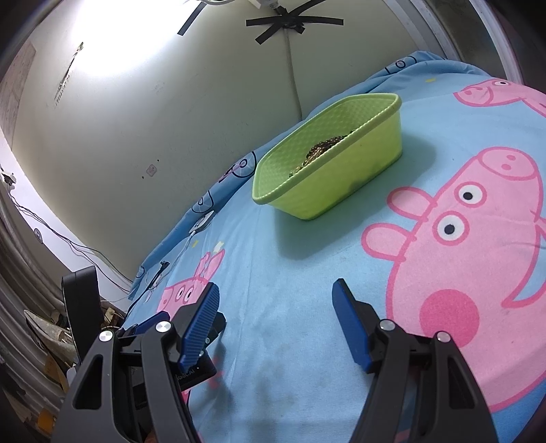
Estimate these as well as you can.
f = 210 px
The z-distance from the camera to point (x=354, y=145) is 0.144 metres.
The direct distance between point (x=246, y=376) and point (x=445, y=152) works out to 0.238 metres.
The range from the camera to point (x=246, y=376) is 0.127 metres.
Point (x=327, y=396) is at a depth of 0.085 metres.
